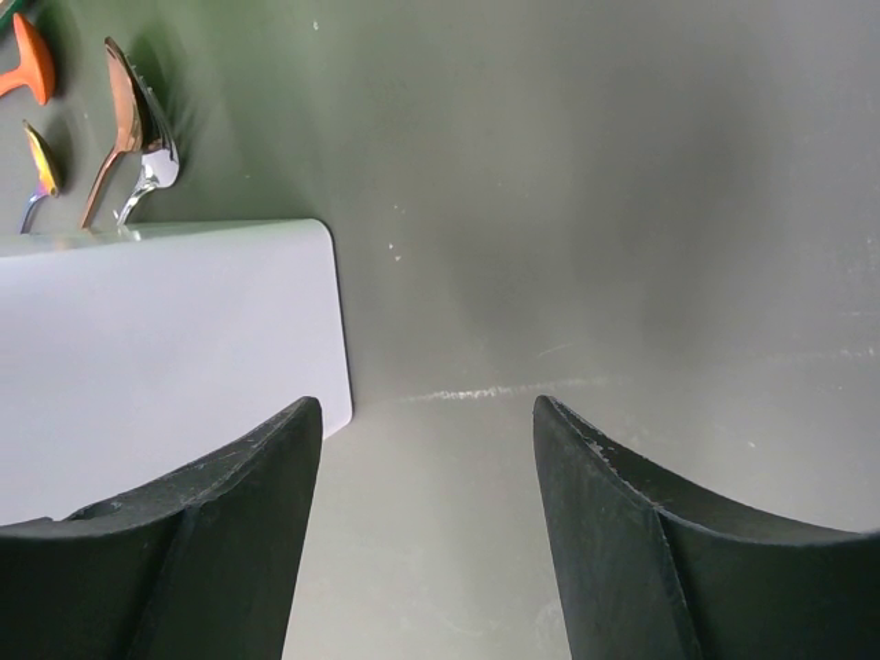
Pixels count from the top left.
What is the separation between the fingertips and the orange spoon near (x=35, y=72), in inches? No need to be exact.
11 in
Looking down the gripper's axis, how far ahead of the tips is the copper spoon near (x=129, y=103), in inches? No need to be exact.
6 in
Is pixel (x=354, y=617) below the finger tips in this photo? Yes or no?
yes
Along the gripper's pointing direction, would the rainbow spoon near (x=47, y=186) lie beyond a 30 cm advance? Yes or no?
no
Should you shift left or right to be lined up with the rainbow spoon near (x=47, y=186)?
left
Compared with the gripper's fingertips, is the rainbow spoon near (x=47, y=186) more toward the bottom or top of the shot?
top
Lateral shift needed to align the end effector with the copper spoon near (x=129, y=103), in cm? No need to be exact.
14 cm to the left
